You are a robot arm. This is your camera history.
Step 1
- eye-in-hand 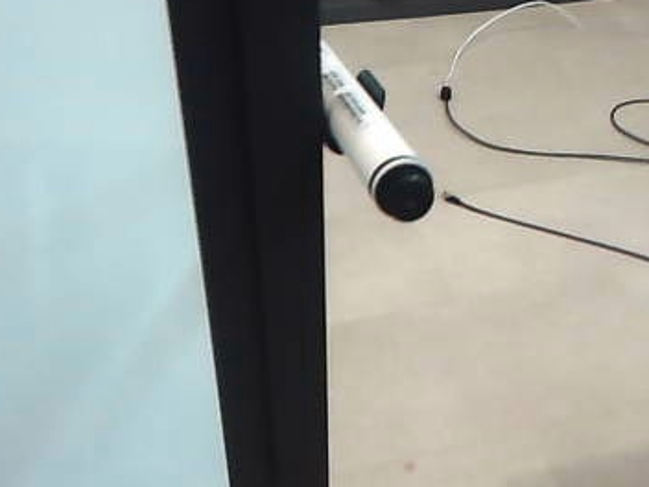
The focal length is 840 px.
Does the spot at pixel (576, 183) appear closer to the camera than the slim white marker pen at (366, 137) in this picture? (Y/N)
N
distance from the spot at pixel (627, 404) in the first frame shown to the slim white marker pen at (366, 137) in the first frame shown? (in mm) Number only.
1139
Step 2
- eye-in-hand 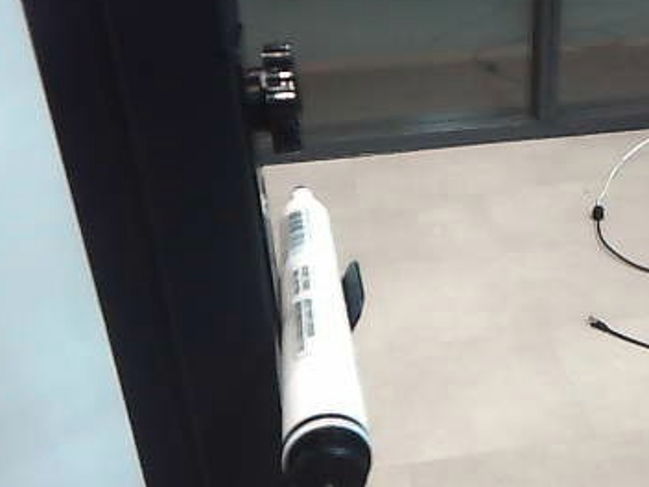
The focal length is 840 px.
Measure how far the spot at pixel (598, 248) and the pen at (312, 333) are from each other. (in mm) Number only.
1744
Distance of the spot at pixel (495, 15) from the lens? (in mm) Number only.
2135
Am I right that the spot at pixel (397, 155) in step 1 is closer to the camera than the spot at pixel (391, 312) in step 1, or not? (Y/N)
Y
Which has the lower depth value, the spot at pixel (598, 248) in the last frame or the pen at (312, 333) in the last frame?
pen at (312, 333) in the last frame
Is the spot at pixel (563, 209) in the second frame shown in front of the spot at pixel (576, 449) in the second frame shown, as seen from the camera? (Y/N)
N
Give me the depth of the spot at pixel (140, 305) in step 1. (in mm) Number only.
272
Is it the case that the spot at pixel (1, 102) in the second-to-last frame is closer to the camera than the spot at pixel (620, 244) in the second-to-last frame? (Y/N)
Y
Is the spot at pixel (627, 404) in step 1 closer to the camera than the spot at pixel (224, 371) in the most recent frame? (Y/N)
N
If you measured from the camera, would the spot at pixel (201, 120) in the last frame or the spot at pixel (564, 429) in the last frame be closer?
spot at pixel (201, 120) in the last frame
